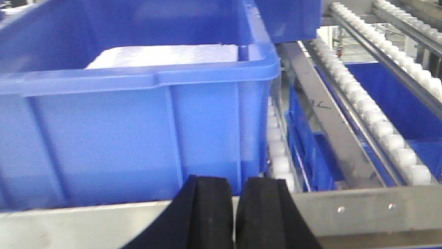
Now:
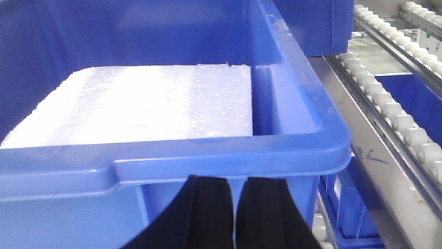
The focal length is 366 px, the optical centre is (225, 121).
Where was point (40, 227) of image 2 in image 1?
[113, 116]
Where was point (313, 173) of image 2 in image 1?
[261, 79]
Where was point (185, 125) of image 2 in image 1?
hidden
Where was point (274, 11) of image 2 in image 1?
[252, 2]
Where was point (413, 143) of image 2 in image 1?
[356, 101]
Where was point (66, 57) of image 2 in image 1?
[95, 41]
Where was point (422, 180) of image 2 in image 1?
[359, 124]
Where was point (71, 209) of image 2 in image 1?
[131, 104]
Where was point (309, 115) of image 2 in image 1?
[259, 55]
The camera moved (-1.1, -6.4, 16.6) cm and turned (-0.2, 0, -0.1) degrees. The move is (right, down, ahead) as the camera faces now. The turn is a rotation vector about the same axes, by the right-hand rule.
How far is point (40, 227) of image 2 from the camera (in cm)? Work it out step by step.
Same point in image 1: (113, 116)
Lens distortion: small
With the camera's turn undone = (113, 116) rotated by (0.2, 0, 0.1) degrees = (113, 115)
Disparity in y = 115 - 227 = -112 px
Pixels from centre = 115 - 121 = -6 px
Depth = (focal length * move down - pixels from centre * move ahead) / disparity = (366 * (-6.4) - (-6) * 16.6) / (-112) = (-2342.4 - (-99.6)) / (-112) = -2242.8 / (-112) = 20.0 cm
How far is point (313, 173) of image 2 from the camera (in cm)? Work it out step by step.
Same point in image 1: (261, 79)
Lens distortion: small
With the camera's turn undone = (261, 79) rotated by (0.2, 0, 0.1) degrees = (261, 78)
Disparity in y = 78 - 173 = -95 px
Pixels from centre = 78 - 121 = -43 px
Depth = (focal length * move down - pixels from centre * move ahead) / disparity = (366 * (-6.4) - (-43) * 16.6) / (-95) = (-2342.4 - (-713.8)) / (-95) = -1628.6 / (-95) = 17.1 cm
